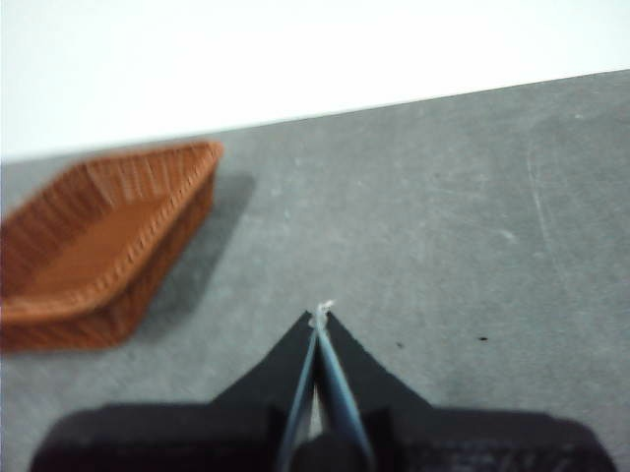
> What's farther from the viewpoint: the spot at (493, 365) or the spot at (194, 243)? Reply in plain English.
The spot at (194, 243) is the more distant one.
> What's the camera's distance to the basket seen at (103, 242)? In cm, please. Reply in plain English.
Approximately 47.3 centimetres.
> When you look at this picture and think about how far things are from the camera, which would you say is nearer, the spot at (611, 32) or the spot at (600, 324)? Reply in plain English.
The spot at (600, 324) sits closer.
